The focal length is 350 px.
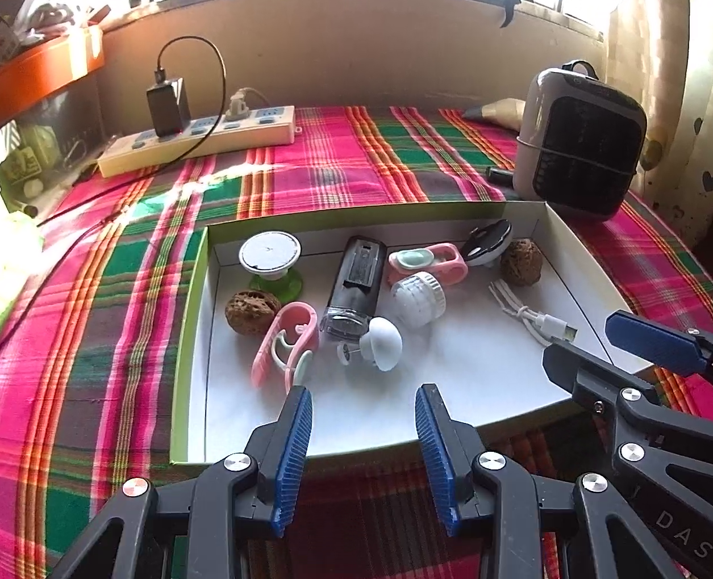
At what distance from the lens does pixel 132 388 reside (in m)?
0.162

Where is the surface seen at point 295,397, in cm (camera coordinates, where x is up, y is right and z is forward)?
(-3.5, -2.0, 10.9)

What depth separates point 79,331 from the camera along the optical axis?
7.36 inches

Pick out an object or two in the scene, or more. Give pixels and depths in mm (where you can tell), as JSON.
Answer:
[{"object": "coiled white USB cable", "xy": [533, 320]}, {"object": "shallow white box", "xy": [476, 374], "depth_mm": 174}, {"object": "clear cap", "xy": [418, 300]}, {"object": "power strip", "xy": [232, 138], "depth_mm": 351}]

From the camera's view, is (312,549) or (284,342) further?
(284,342)

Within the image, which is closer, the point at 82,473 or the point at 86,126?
the point at 82,473

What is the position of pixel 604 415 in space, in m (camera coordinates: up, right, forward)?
(-0.042, 0.085, 0.092)

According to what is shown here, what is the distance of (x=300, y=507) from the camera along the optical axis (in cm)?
12.8

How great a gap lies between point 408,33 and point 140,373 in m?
0.571

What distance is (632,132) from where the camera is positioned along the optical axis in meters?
0.207

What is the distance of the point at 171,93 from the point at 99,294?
25.4 cm

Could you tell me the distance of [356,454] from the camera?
0.378 ft

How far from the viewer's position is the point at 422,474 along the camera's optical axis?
139 millimetres

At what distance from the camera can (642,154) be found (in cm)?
35.6

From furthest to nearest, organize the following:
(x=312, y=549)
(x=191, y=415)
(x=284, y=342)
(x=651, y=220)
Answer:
(x=651, y=220), (x=284, y=342), (x=191, y=415), (x=312, y=549)

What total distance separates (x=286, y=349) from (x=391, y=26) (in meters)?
0.528

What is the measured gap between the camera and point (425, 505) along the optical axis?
0.129 m

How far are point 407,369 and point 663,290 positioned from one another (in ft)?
0.855
